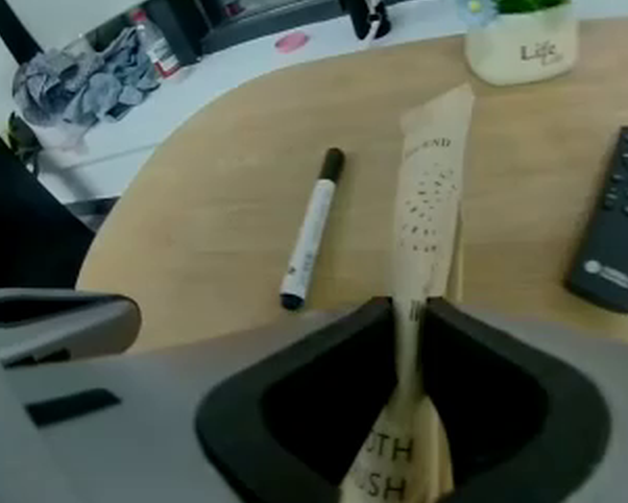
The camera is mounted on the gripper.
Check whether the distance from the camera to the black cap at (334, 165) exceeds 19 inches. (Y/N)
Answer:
N
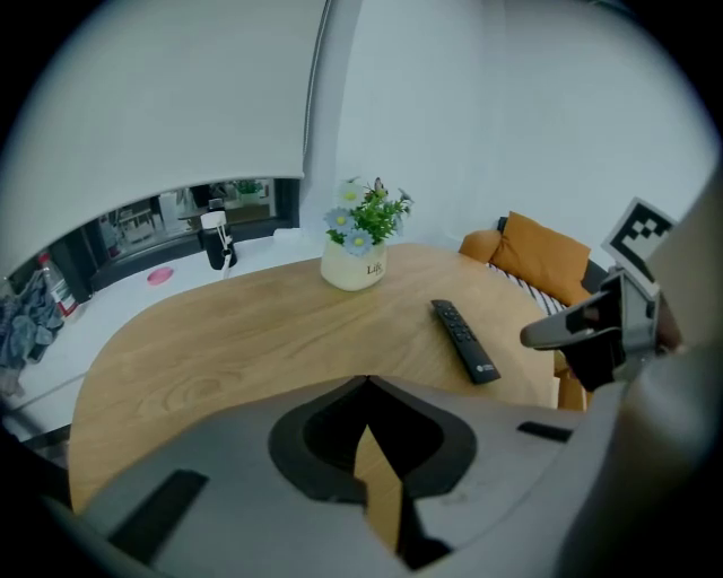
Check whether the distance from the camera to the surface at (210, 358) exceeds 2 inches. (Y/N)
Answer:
Y
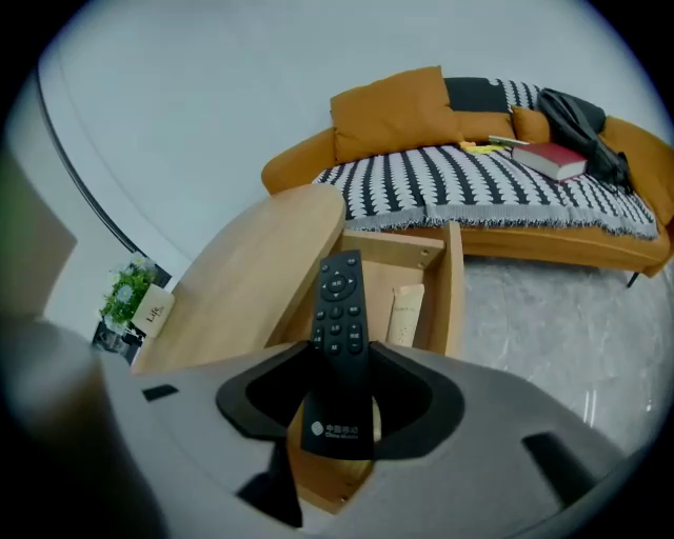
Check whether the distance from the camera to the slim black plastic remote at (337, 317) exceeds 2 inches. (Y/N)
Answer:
Y
